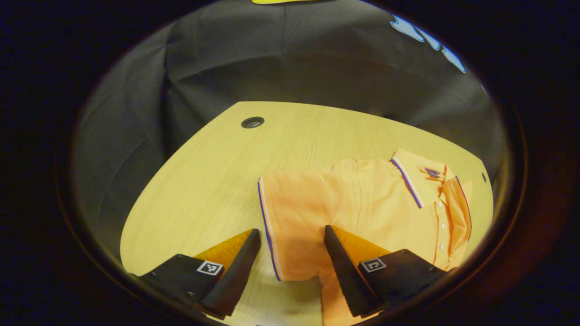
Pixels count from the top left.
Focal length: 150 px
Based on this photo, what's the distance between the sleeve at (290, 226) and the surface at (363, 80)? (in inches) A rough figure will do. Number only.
15
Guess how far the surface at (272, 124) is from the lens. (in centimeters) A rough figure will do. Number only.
27
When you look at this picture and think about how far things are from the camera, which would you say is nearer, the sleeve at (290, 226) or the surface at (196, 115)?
sleeve at (290, 226)
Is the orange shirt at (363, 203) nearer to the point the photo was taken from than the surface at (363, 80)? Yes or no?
yes
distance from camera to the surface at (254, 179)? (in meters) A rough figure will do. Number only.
0.18
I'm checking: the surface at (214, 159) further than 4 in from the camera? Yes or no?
yes
